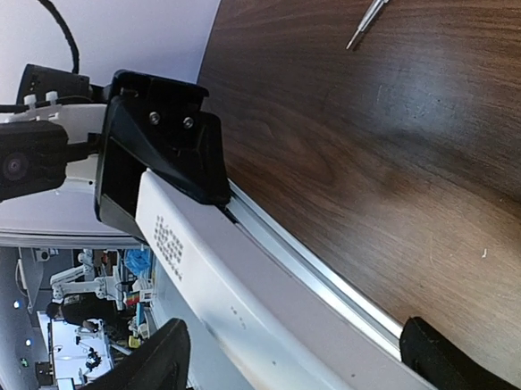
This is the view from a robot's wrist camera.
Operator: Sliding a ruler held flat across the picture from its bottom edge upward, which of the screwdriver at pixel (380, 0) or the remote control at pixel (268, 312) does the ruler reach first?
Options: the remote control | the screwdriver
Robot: the remote control
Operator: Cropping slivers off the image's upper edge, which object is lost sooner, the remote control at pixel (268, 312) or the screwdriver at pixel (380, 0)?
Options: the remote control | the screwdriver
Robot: the screwdriver
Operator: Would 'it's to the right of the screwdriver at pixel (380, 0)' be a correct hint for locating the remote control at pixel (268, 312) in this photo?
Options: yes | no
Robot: no
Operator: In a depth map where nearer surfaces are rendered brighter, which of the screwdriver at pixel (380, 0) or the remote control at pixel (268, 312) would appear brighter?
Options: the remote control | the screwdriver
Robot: the remote control
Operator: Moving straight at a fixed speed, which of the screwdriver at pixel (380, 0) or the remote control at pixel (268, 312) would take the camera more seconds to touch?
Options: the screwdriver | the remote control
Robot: the screwdriver
